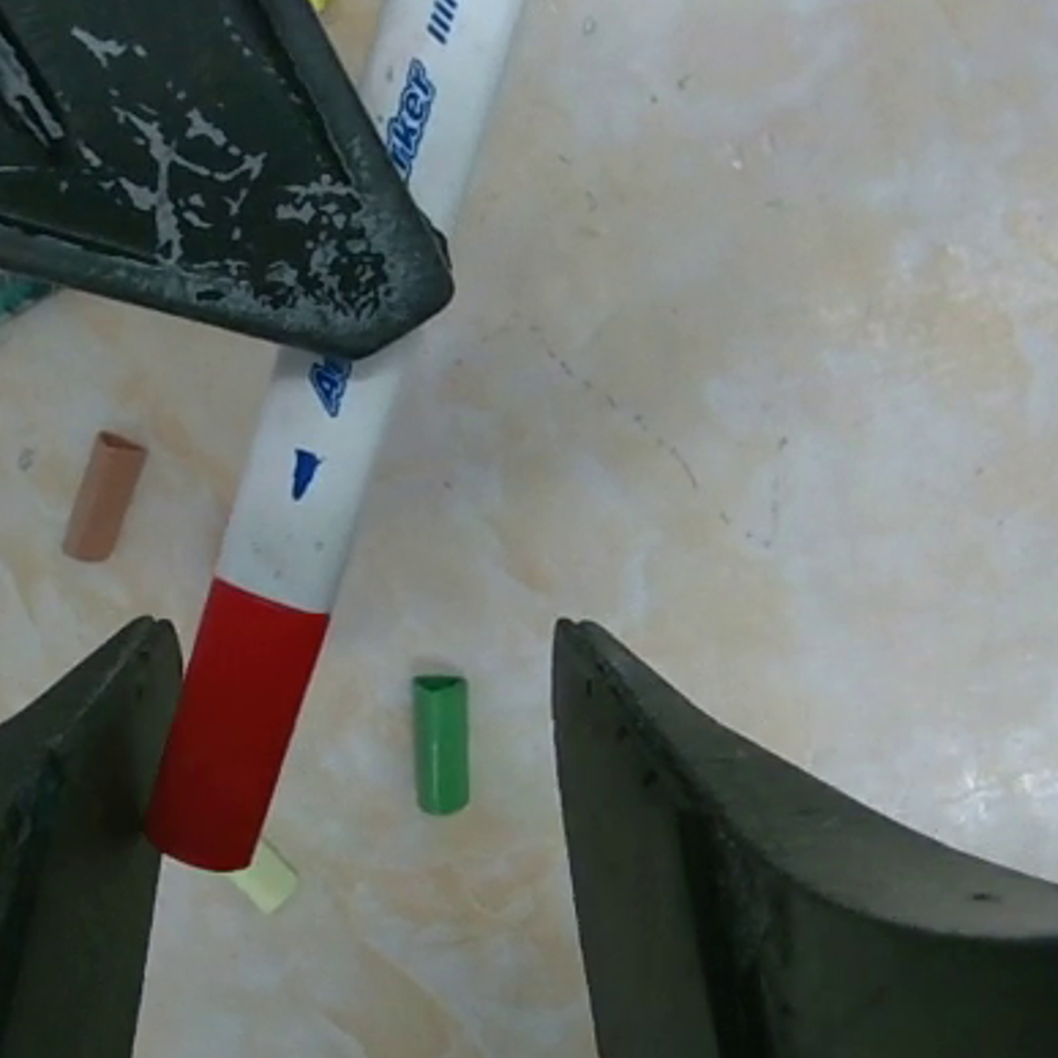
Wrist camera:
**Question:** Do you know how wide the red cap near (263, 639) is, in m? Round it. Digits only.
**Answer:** 0.01

